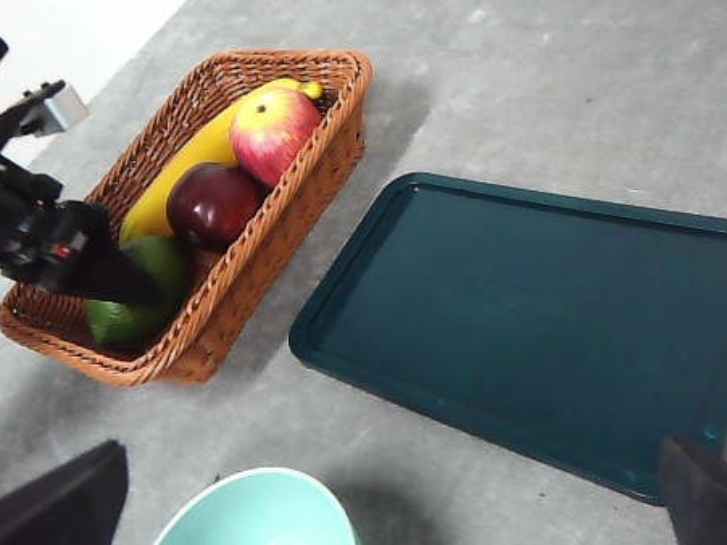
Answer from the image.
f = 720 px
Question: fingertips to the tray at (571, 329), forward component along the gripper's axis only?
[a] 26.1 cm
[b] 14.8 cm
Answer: [a] 26.1 cm

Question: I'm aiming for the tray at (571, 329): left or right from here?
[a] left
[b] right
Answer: [b] right

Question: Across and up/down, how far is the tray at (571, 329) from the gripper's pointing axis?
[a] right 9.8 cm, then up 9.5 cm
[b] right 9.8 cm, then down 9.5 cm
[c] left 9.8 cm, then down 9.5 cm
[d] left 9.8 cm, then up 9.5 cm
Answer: [b] right 9.8 cm, then down 9.5 cm

